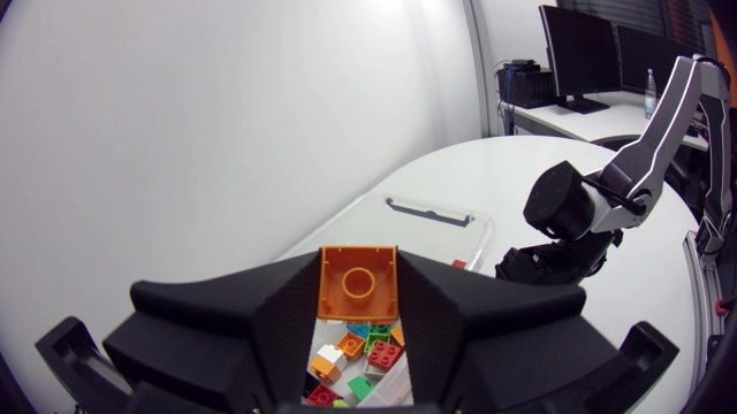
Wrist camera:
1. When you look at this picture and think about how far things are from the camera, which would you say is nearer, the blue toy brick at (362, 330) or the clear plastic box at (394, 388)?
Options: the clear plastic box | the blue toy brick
the clear plastic box
